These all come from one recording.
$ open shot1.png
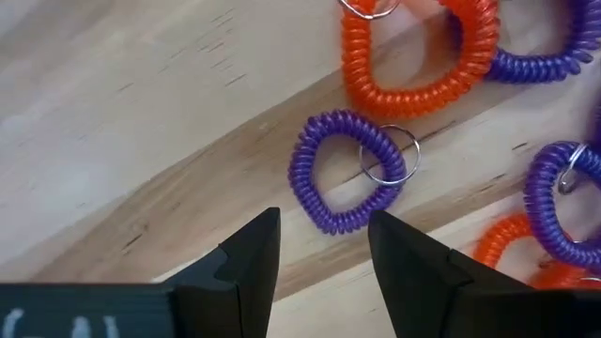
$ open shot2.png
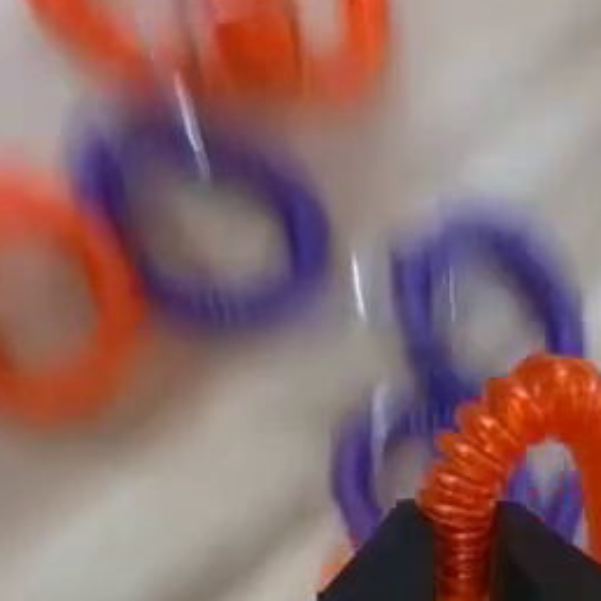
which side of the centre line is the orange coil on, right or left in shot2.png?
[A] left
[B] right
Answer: A
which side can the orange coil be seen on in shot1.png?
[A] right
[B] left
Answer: A
